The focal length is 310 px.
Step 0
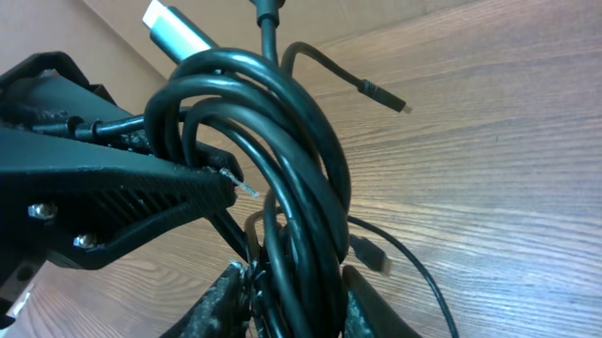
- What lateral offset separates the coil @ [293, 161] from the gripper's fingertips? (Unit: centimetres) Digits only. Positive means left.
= +0.1
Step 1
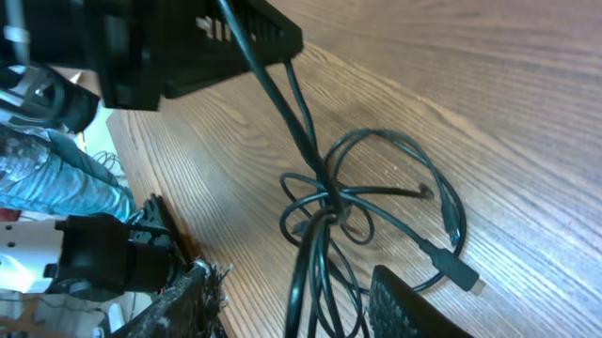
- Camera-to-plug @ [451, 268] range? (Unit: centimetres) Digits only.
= 27.0
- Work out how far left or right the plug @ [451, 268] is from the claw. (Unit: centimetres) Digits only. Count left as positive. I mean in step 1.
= -13.6
